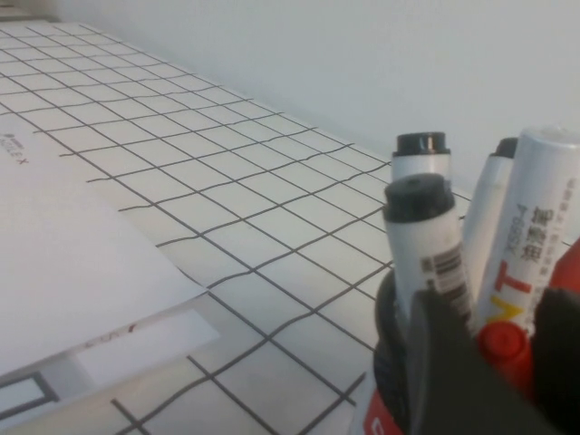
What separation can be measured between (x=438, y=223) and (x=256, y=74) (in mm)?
525

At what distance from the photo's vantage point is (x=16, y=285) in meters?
0.215

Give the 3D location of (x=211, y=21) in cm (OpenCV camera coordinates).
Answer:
(-8.0, -23.0, 62.4)

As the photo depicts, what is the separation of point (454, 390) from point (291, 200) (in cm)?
33.6

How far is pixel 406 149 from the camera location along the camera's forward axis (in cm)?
14.5

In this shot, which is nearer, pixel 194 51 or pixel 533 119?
pixel 533 119

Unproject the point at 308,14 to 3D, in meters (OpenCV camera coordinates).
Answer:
(0.025, -0.206, 0.540)

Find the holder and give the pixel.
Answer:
[389,363]

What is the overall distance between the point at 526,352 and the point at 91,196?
0.236 meters

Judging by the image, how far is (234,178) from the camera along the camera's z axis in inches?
16.82

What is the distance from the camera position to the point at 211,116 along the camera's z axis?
545mm

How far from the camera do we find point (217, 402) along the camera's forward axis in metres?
0.232

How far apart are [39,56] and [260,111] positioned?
259 mm

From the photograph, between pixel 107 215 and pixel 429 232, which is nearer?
pixel 429 232

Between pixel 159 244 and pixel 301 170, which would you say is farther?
pixel 301 170

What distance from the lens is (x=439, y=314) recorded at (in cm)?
10.2

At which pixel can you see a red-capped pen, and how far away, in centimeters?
[497,344], 10.1 centimeters

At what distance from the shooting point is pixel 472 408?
76 mm

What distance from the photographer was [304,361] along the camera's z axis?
263 millimetres

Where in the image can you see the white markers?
(426, 246)
